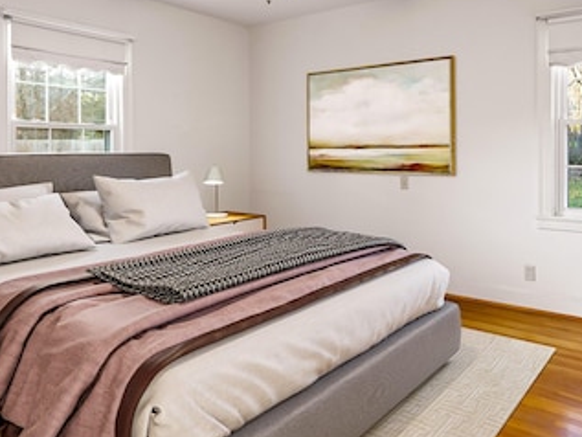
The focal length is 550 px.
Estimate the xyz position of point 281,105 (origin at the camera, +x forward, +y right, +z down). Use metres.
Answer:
(5.55, -0.10, -1.14)

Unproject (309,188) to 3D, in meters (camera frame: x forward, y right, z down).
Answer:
(5.42, 0.17, -0.30)

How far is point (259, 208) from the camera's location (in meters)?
5.82

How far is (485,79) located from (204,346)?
3.47 metres

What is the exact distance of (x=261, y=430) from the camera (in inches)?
68.6

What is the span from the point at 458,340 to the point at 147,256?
5.83 feet

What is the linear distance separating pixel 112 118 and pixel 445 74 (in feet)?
8.99

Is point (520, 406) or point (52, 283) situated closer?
point (52, 283)

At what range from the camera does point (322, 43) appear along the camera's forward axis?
5190 mm

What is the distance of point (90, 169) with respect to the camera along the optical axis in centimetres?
404

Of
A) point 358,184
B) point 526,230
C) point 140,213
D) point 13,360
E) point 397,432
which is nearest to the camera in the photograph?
point 13,360

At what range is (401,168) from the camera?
4.82 meters

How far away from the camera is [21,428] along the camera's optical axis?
1817mm

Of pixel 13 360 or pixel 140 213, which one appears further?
pixel 140 213

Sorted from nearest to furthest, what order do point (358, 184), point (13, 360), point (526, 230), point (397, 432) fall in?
1. point (13, 360)
2. point (397, 432)
3. point (526, 230)
4. point (358, 184)

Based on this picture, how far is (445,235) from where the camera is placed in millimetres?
4629

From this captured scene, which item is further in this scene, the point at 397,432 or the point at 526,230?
the point at 526,230

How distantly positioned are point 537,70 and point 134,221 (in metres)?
3.05

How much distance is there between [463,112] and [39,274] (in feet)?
11.1

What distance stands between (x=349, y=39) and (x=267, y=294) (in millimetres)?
3494

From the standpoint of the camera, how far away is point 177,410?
1.50m

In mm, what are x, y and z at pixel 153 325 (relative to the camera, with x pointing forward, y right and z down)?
(1756, -445, 345)

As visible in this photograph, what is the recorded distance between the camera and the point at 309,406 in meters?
1.93
